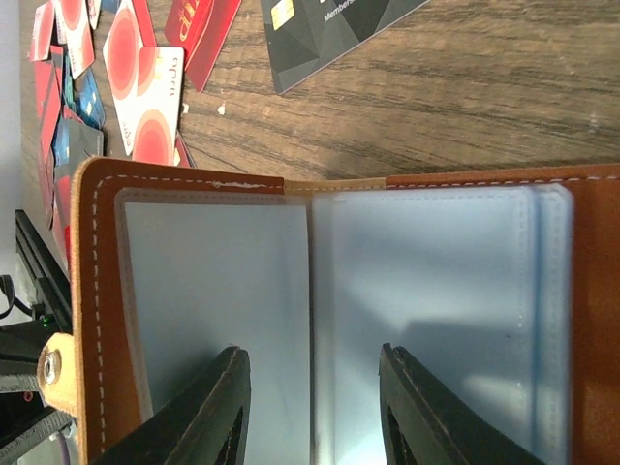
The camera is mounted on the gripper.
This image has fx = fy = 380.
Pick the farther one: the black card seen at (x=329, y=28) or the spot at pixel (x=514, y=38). black card seen at (x=329, y=28)
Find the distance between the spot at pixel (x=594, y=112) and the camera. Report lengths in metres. 0.074
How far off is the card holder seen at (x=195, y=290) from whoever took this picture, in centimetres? 8.9
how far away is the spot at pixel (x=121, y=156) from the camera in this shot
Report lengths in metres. 0.252
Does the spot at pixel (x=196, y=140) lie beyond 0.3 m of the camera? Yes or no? no
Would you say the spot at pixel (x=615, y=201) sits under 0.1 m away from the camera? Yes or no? yes
